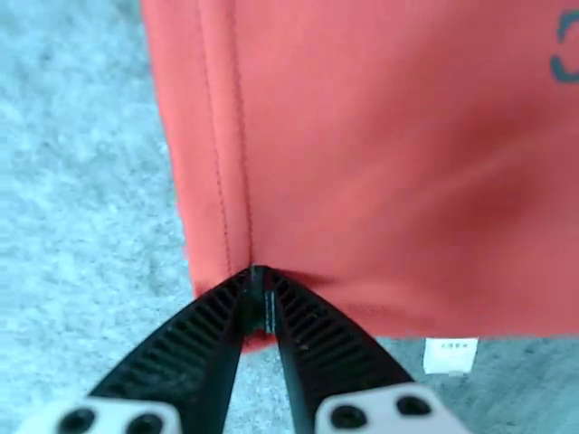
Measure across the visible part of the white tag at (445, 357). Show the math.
Physical size ≈ 1.8 cm
Opposite edges: (423, 357), (474, 357)
Size in the image = 474 − 423 = 51 px
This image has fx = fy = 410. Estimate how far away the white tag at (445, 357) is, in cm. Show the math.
Distance from the camera = focal length × physical size / size in the image = 410 × 1.8 / 51 = 14.5 cm
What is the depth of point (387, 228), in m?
0.117
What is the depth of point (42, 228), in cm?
11.6
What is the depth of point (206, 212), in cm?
11.3
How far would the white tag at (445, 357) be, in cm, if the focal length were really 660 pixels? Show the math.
Distance from the camera = focal length × physical size / size in the image = 660 × 1.8 / 51 = 23.3 cm
